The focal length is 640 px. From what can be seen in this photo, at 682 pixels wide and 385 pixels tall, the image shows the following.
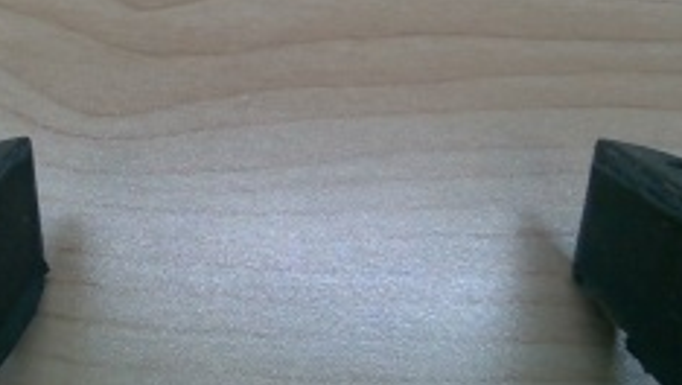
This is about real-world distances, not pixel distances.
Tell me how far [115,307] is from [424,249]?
0.163 feet

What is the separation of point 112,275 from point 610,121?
0.091m

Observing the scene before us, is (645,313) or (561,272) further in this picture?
(561,272)

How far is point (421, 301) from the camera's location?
0.103m

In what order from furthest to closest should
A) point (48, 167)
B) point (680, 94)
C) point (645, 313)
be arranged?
point (680, 94)
point (48, 167)
point (645, 313)

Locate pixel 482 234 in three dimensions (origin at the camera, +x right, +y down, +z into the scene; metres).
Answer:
(0.023, 0.007, 0.109)

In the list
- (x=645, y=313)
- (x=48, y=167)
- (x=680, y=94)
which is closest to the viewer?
(x=645, y=313)

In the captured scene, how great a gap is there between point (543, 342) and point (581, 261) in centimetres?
1.4

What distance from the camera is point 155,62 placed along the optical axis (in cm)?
11.4

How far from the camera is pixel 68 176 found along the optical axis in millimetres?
103

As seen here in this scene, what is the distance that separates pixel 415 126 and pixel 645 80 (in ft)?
0.149

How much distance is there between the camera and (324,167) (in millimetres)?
110

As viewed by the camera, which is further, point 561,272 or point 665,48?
point 665,48

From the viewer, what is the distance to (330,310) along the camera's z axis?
0.101m

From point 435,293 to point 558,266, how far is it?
2.1cm

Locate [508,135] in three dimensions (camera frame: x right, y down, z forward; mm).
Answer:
(29, -10, 117)

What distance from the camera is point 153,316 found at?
0.097 m

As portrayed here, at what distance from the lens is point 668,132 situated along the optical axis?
0.121 m

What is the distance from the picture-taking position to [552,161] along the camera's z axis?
116mm

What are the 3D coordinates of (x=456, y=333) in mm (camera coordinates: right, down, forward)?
(17, 21, 102)

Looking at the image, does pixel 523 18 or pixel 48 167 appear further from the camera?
pixel 523 18

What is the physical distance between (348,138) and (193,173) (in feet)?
0.091

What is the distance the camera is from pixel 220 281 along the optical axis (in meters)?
0.100
